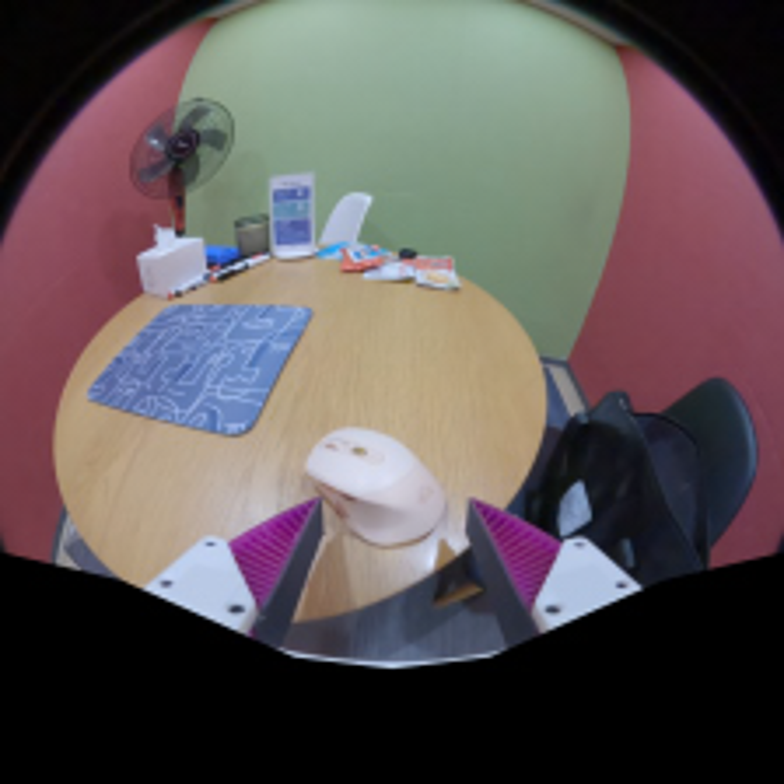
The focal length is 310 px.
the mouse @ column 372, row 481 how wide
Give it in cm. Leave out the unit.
6.6
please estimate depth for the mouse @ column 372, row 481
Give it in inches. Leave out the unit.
7.8
